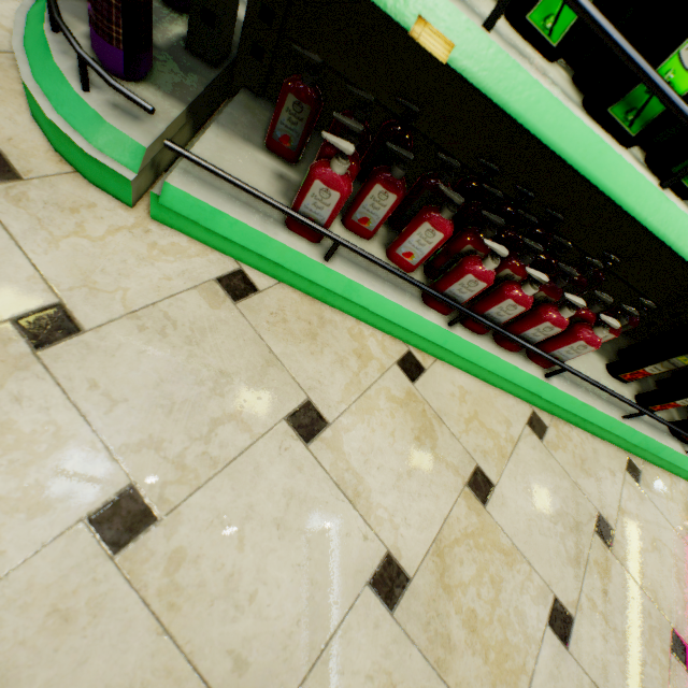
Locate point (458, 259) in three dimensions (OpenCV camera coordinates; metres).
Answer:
(0.37, -0.27, 1.11)

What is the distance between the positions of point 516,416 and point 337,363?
787mm

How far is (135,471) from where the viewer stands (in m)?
0.71

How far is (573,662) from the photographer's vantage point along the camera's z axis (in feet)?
3.29

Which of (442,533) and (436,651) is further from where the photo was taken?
(442,533)

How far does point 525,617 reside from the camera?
0.99m

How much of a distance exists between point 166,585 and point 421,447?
0.73m

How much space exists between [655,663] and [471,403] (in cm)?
103

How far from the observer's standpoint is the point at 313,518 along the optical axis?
2.74 feet

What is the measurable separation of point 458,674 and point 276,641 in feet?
1.58

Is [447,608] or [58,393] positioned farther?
[447,608]

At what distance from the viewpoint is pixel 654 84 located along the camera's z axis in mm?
547

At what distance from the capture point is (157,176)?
102cm

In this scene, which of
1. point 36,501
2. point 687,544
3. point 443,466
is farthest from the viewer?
point 687,544

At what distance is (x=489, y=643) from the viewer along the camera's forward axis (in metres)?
0.91

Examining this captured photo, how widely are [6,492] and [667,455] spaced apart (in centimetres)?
225

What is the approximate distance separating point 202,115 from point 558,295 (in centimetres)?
134

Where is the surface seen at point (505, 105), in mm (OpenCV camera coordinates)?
(270, -397, 574)

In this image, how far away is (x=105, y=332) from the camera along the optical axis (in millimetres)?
792

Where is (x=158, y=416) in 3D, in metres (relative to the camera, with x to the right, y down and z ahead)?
(-0.42, 0.16, 0.77)

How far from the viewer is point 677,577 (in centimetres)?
140

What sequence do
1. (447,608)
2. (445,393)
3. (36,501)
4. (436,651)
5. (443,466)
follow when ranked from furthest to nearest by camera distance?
(445,393), (443,466), (447,608), (436,651), (36,501)

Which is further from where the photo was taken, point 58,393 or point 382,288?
point 382,288
